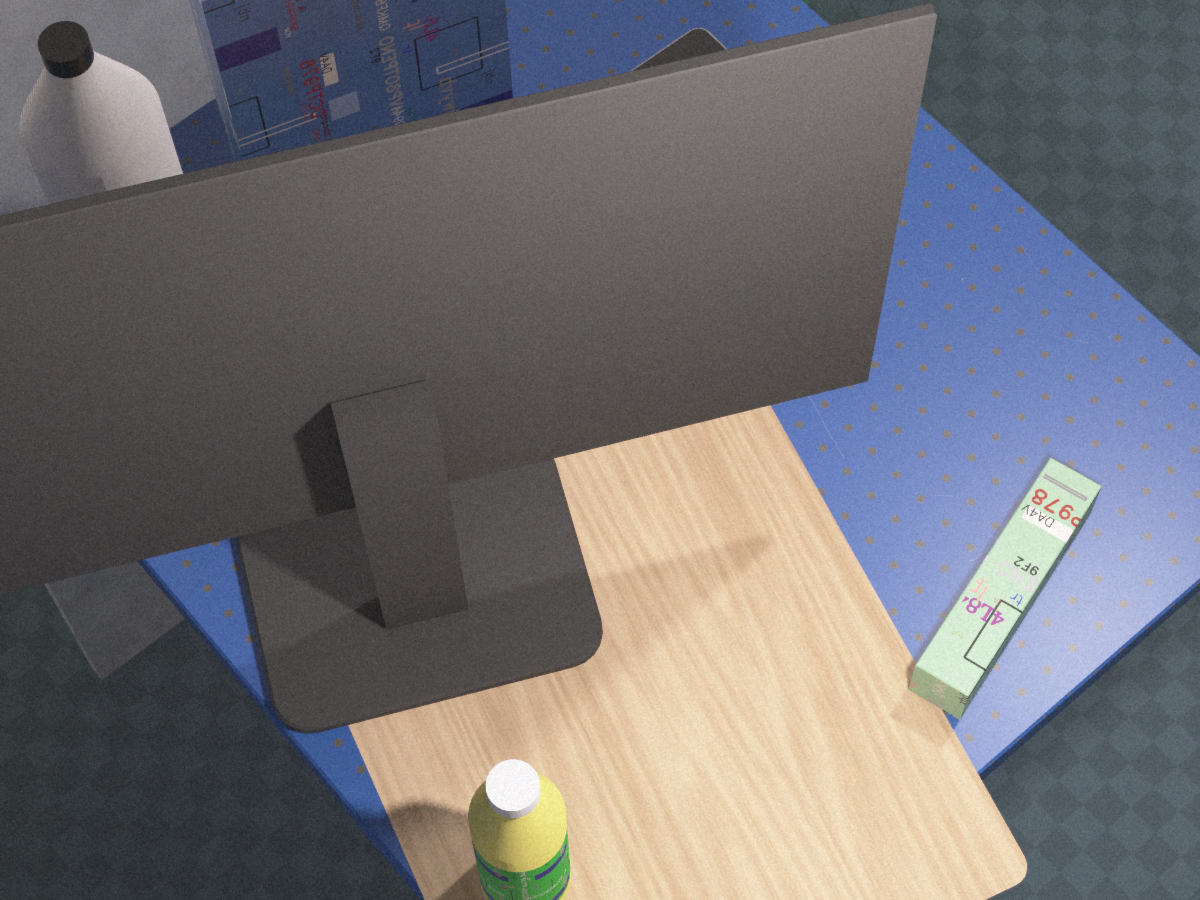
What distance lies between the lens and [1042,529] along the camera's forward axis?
1507 mm

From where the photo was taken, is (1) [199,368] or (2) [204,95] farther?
(2) [204,95]

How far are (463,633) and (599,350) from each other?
279 millimetres

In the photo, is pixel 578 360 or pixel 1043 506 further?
pixel 1043 506

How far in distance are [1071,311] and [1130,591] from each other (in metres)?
0.21

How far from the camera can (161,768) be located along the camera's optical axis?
2409mm

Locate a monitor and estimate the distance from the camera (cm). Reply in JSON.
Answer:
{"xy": [444, 348], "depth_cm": 127.1}

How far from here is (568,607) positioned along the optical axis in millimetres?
1523

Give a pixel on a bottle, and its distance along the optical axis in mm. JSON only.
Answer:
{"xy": [520, 835], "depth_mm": 1314}

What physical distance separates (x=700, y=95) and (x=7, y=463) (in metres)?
0.43

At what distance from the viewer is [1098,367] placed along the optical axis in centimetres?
161.1

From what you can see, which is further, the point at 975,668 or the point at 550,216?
the point at 975,668

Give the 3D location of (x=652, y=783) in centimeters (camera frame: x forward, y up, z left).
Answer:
(147.9, -21.2, -3.3)

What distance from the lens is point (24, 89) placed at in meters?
1.68

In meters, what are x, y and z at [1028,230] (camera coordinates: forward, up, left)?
(1.662, 0.157, -0.306)

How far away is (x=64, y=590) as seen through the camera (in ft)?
7.41

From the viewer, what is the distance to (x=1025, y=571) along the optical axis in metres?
1.49

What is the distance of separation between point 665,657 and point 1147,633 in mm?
321

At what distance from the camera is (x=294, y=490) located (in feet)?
4.50
